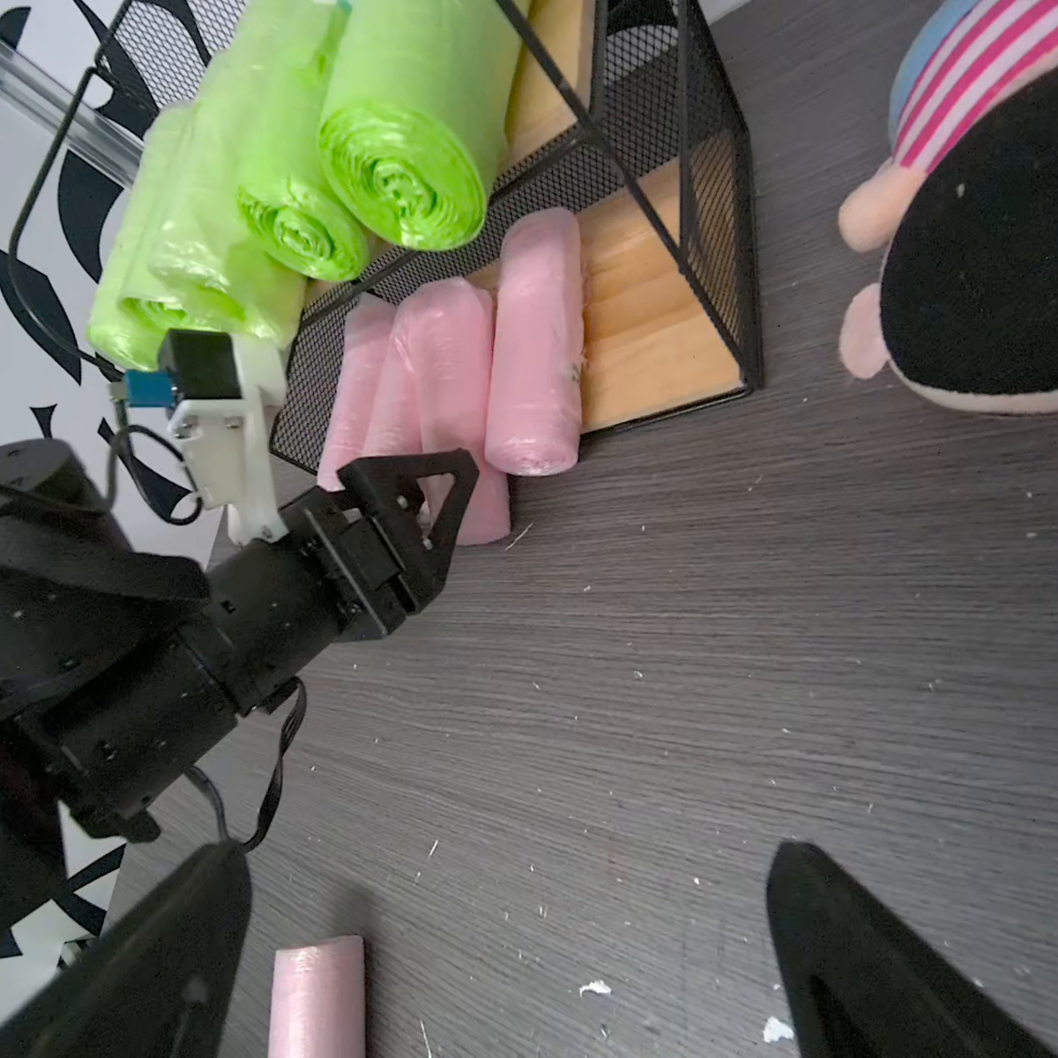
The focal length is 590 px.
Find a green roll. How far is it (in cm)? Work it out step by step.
Location: (422, 75)
Endpoints: (325, 105), (503, 131)
Size in the image = √((503 - 325)² + (131 - 105)²) = 180 px
True size ≈ 4.9 cm
Distance = focal length · true size / size in the image = 590 · 4.9 / 180 = 16.1 cm
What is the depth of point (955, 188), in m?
0.171
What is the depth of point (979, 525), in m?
0.218
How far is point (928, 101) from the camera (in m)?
0.215
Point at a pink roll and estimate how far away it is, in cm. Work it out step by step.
Location: (534, 398)
Endpoints: (530, 475), (549, 209)
Size in the image = √((549 - 530)² + (475 - 209)²) = 267 px
True size ≈ 14.3 cm
Distance = focal length · true size / size in the image = 590 · 14.3 / 267 = 31.6 cm
